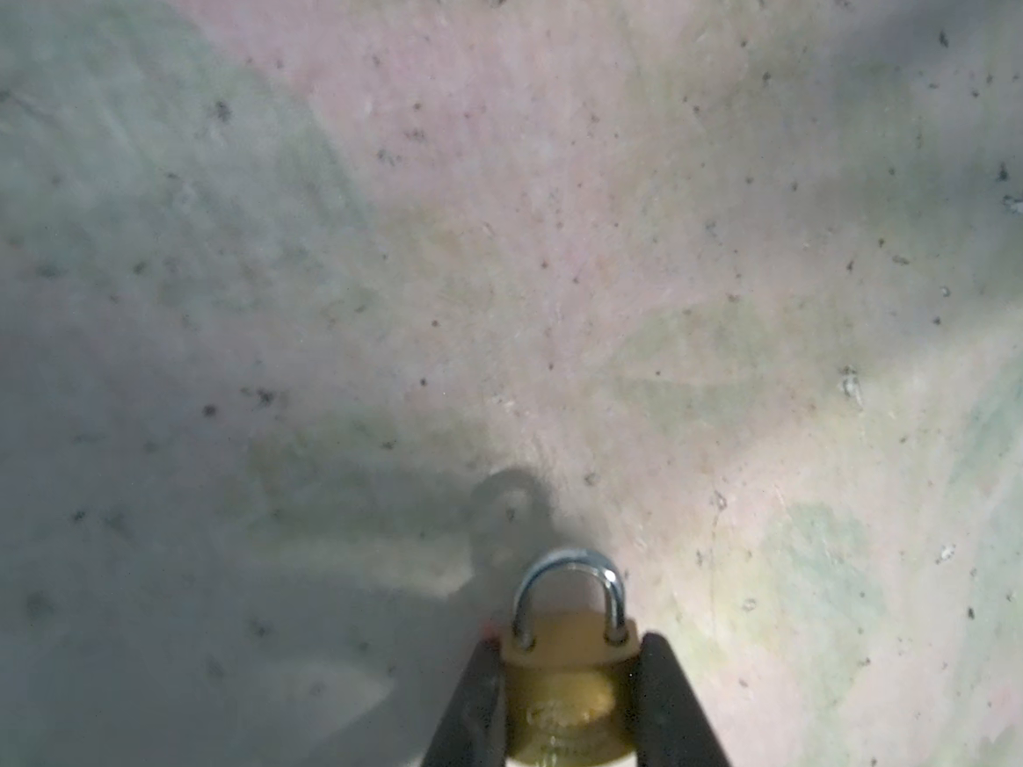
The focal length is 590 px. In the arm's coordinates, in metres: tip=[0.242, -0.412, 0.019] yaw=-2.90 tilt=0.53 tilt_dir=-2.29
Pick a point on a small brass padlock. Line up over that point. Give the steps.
Small brass padlock: at (569, 699)
Spot straight below the gripper: (561, 664)
Error right in the picture ≈ -0.002 m
Error up in the picture ≈ 0.000 m
Picture right, in the arm's axes = (cos(yaw), sin(yaw)) = (cos(-2.90), sin(-2.90)) = (-0.971, -0.239)
Picture up, in the arm's axes = (-sin(yaw), cos(yaw)) = (0.239, -0.971)
Move = error right * picture right + error up * picture up = -0.002 * (-0.971, -0.239) + 0.000 * (0.239, -0.971) = (0.002, 0.000) m
Goal = tip + move = (0.242, -0.412) + (0.002, 0.000) = (0.244, -0.412) m
Distance to move = sqrt(0.002^2 + 0.000^2) = 0.002 m
Lined up before the move (within 0.02 m)? 0.002 < 0.02, so yes
